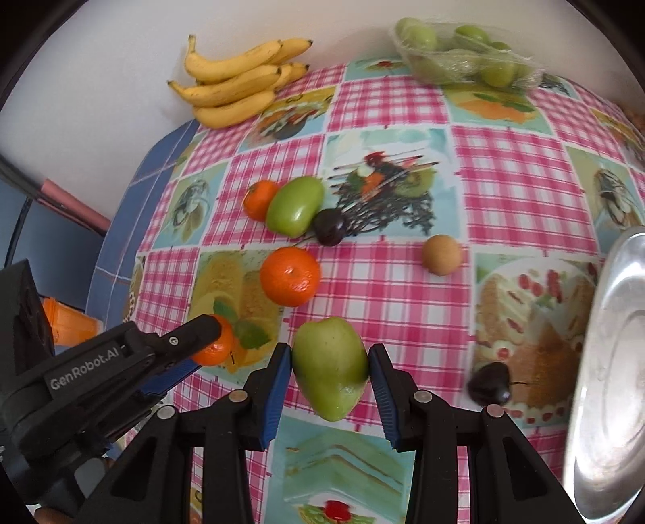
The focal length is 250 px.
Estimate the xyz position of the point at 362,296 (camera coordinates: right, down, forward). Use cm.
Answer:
(2.4, 0.8, 16.6)

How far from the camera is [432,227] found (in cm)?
16.1

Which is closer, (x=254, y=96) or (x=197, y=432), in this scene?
(x=197, y=432)

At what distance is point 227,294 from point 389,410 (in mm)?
175

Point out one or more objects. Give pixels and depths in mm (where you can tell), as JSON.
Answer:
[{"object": "green fruit", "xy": [329, 368], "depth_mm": 107}, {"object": "metal plate", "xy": [617, 363]}]

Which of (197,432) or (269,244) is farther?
(269,244)

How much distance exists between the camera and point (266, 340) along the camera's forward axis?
0.595ft

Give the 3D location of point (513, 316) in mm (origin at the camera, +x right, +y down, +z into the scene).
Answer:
(119, 20, 125)

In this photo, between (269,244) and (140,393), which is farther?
(269,244)

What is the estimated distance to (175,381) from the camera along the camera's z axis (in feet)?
0.46

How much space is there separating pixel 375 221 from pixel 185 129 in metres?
0.52

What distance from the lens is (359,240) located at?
0.18m

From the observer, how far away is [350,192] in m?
0.19

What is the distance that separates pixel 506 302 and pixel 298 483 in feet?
0.63

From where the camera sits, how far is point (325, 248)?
0.19 metres

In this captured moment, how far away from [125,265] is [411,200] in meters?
0.43

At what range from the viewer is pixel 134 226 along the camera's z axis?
0.35 m

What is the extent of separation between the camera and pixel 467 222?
152 millimetres
